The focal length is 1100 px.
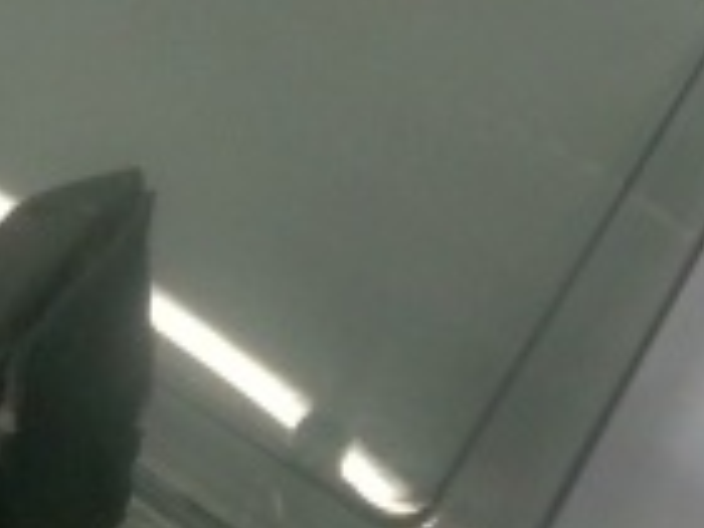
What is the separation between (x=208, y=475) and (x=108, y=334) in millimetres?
83

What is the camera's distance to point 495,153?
0.571 ft

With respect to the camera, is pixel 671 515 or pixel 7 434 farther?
pixel 671 515

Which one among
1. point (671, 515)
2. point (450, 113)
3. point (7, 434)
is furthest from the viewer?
point (450, 113)

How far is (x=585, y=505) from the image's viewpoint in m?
0.158

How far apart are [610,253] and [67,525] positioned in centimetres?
10.9

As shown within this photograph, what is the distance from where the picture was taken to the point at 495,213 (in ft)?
0.560

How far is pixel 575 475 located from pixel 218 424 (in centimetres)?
5.3

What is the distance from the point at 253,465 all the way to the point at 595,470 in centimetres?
5.0

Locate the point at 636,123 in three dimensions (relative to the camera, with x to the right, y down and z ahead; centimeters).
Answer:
(4.6, -2.3, 17.3)

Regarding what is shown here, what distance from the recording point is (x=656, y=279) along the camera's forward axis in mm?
164

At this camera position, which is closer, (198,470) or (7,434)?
(7,434)

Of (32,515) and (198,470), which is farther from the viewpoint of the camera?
(198,470)

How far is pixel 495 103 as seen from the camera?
177 mm

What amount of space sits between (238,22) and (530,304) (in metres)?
0.070

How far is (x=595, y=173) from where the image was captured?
171 millimetres

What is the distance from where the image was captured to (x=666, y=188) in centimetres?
16.9

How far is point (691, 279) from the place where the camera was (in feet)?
0.544

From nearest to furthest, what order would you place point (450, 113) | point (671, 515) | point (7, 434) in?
point (7, 434), point (671, 515), point (450, 113)

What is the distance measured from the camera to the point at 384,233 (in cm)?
17.2

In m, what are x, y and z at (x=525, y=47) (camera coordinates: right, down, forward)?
(0.029, -0.036, 0.179)

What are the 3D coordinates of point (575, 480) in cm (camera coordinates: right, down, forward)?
(3.2, 3.1, 15.9)
